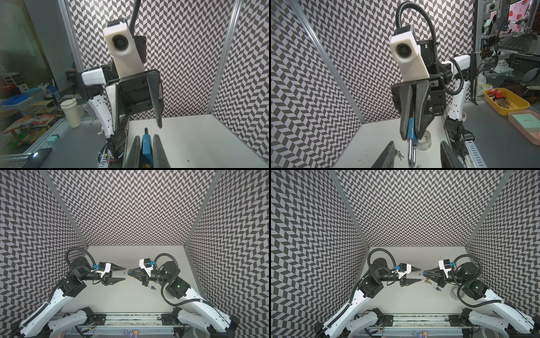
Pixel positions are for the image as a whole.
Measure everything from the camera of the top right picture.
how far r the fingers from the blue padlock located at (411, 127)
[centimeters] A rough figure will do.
2 cm.
